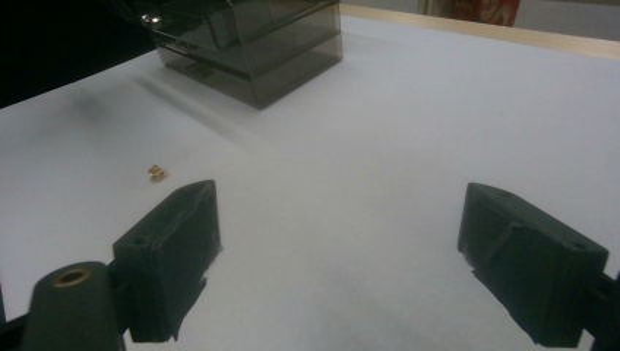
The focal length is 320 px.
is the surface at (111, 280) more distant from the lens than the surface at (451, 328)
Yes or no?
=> No
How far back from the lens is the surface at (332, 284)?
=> 180 mm
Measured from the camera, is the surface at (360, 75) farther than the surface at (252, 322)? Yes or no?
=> Yes
